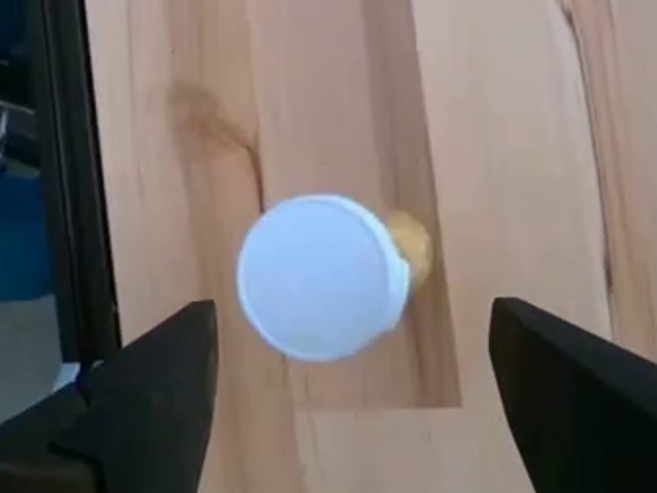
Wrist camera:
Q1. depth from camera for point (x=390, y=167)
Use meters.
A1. 0.162m

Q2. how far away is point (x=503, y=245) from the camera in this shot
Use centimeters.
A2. 15.6cm

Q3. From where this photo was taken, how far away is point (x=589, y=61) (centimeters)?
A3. 14.7cm

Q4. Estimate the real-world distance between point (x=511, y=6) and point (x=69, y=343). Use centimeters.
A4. 15.6cm

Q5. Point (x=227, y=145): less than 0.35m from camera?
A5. yes

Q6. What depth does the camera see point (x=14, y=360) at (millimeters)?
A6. 1066mm

